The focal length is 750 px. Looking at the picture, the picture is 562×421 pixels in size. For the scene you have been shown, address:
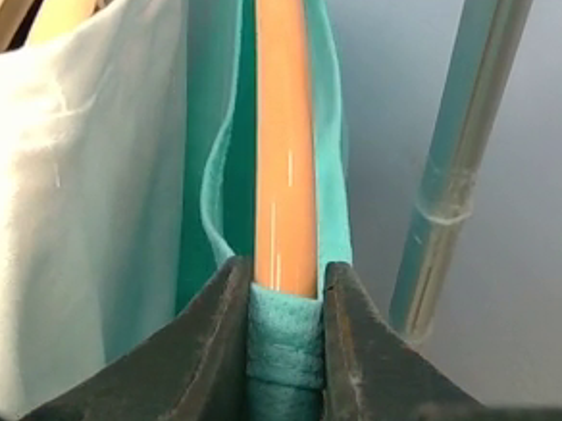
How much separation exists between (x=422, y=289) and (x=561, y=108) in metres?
0.147

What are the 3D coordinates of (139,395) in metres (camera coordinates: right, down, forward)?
(-0.015, 0.020, 0.084)

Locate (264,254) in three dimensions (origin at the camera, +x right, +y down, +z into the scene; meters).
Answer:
(-0.003, 0.008, 0.132)

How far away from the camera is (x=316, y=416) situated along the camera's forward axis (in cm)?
11.8

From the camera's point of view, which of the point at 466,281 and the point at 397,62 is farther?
the point at 466,281

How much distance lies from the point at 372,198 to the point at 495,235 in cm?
9.5

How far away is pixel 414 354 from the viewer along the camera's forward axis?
0.096m

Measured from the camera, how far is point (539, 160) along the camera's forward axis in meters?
0.433

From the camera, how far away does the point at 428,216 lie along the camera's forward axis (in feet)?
0.980

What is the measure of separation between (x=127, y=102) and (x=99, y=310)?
5.3 cm

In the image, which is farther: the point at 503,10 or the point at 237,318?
the point at 503,10

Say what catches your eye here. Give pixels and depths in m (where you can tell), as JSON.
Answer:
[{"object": "orange hanger", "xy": [283, 91]}, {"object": "white shirt", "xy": [68, 206], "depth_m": 0.166}]

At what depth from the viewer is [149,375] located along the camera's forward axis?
90 millimetres

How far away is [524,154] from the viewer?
0.437 metres

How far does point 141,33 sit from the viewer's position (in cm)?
20.4

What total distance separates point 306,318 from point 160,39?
119mm

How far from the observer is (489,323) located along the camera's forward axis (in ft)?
1.758
